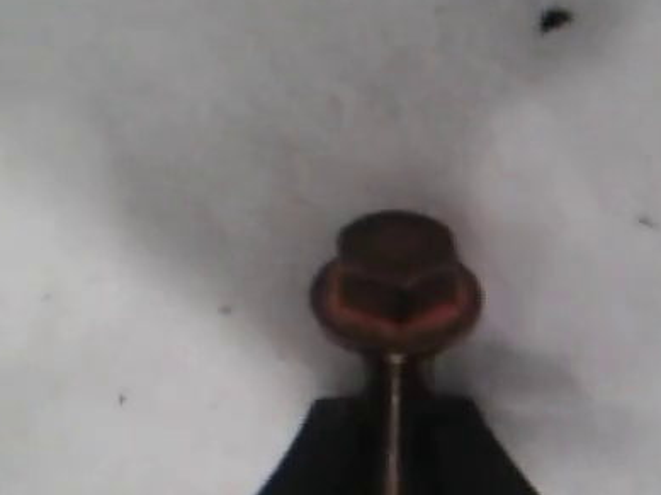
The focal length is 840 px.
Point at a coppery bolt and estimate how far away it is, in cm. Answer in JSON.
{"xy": [398, 293], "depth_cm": 10.3}
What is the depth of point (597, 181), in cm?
10.1
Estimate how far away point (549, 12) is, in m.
0.09
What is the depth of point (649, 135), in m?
0.10
